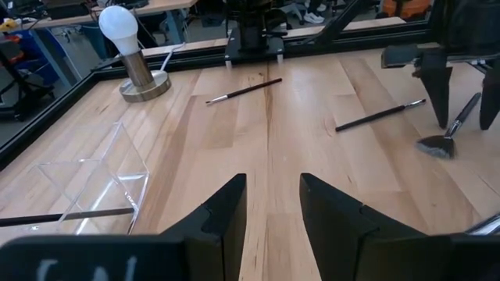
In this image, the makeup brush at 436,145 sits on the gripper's right.
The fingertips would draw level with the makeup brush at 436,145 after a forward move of 168 mm.
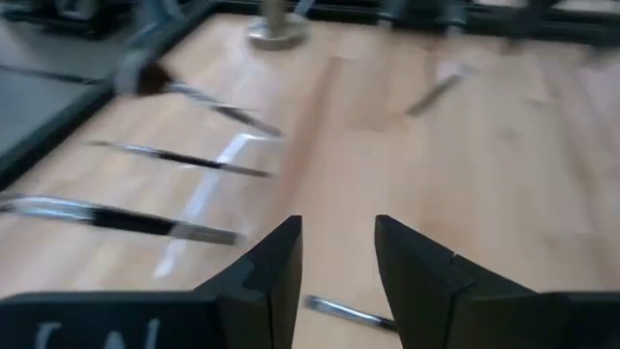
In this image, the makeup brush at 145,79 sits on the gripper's left.
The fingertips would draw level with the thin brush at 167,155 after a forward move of 218 mm.
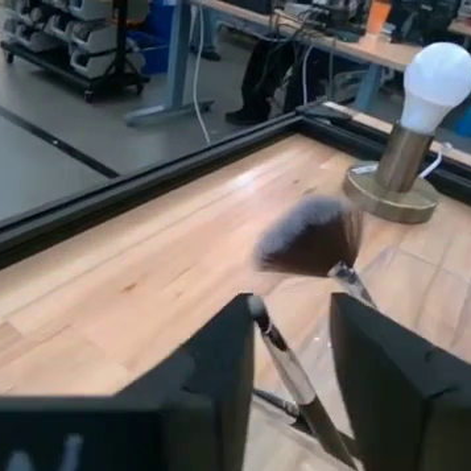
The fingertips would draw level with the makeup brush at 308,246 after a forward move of 40 mm.
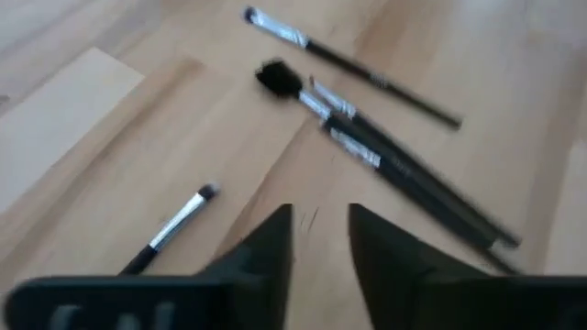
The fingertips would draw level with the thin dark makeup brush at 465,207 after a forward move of 47 mm.
